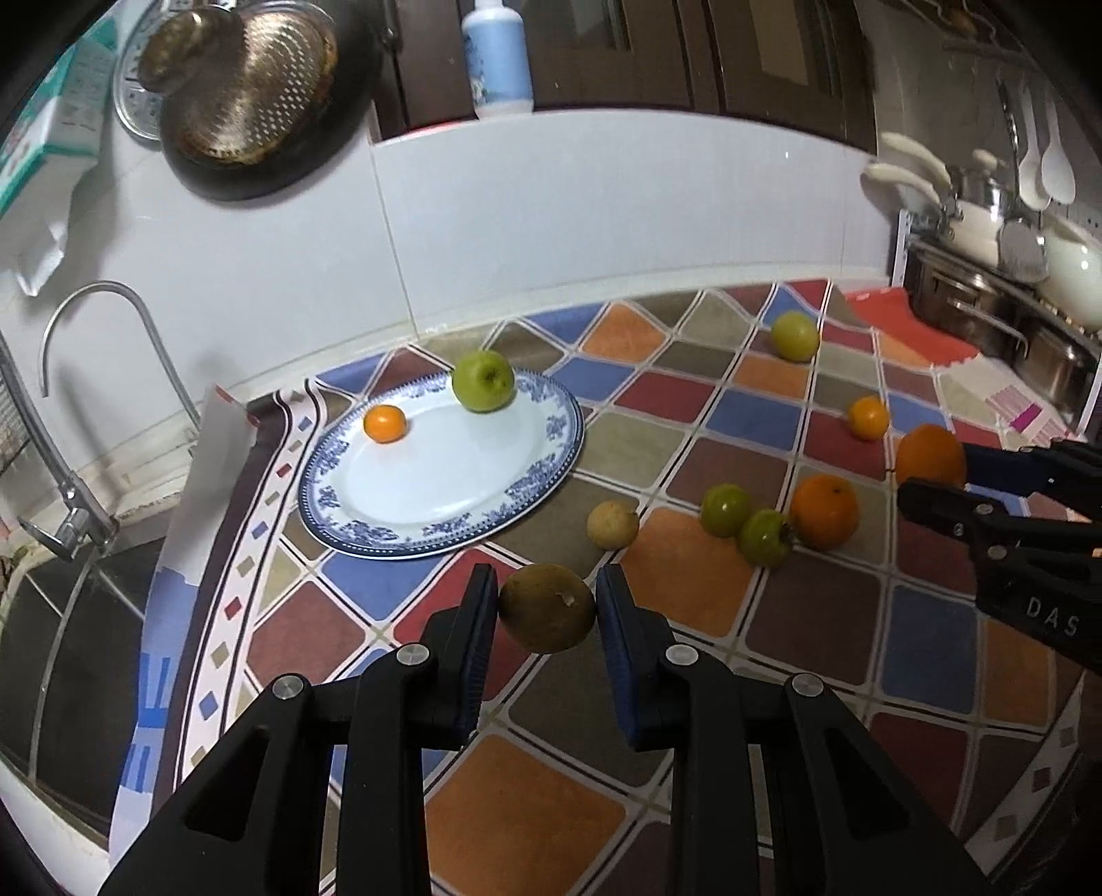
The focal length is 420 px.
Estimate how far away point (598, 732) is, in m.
0.148
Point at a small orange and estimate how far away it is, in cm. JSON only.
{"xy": [385, 422], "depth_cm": 31.6}
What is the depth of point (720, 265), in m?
0.431
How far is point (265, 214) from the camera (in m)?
0.280
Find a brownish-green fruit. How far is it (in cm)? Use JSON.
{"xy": [547, 609], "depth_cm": 10.5}
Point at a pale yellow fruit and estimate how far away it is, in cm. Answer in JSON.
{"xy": [612, 523], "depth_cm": 21.0}
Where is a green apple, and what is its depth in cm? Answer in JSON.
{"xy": [483, 381], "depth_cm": 31.7}
